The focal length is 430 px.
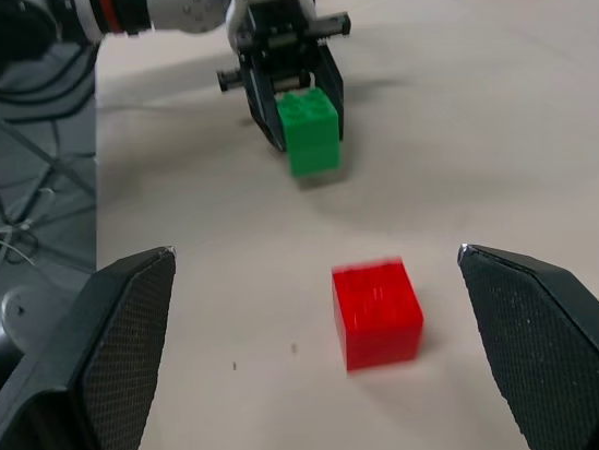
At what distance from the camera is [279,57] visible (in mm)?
282

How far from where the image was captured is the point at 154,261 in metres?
0.086

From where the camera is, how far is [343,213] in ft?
0.826

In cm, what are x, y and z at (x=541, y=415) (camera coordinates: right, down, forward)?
(4.1, 3.2, 7.5)

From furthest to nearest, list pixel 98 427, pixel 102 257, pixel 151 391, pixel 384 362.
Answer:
pixel 102 257 > pixel 384 362 > pixel 151 391 > pixel 98 427

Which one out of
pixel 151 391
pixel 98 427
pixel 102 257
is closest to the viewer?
pixel 98 427

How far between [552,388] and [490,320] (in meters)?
0.021

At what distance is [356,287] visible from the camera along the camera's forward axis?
0.578ft

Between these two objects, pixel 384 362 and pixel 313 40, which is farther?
pixel 313 40

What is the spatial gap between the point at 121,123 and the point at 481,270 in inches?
12.84

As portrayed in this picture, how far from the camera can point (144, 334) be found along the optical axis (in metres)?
0.078

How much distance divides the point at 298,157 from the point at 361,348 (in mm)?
120

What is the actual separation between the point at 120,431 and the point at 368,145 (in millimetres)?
254

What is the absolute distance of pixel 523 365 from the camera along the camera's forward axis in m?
0.079

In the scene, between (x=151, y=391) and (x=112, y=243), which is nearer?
(x=151, y=391)

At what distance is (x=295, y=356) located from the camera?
0.194 meters

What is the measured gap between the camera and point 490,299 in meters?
0.091

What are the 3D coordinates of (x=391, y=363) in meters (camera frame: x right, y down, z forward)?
(0.039, 0.058, 0.186)

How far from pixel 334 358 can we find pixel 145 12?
27.2cm

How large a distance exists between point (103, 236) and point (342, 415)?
0.596 feet

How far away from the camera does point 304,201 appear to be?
0.262m

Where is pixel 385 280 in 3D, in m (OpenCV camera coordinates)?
(0.035, 0.022, 0.177)

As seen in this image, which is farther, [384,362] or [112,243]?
[112,243]
